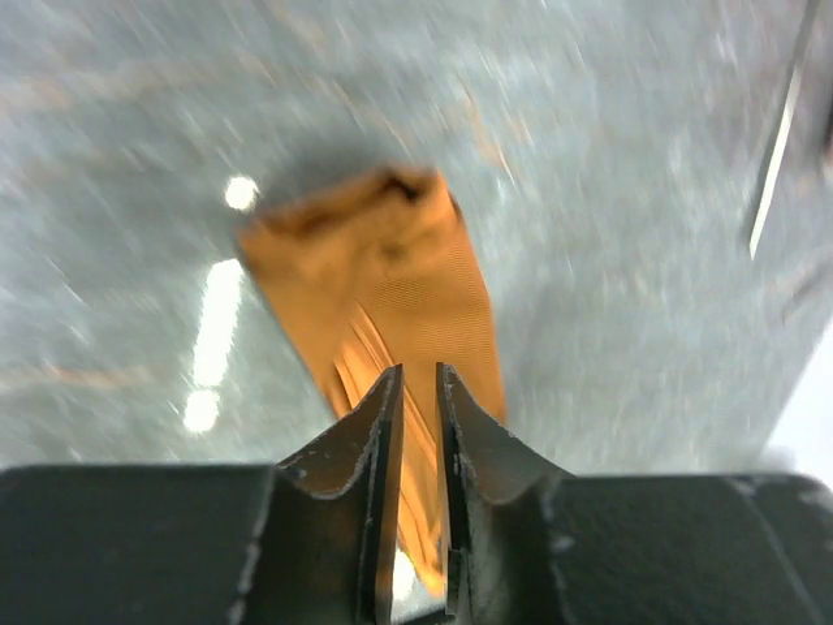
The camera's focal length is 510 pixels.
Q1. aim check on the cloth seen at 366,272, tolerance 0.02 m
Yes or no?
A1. No

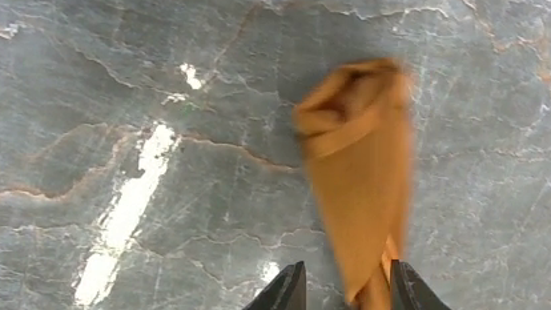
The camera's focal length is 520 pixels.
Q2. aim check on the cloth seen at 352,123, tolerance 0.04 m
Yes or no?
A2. Yes

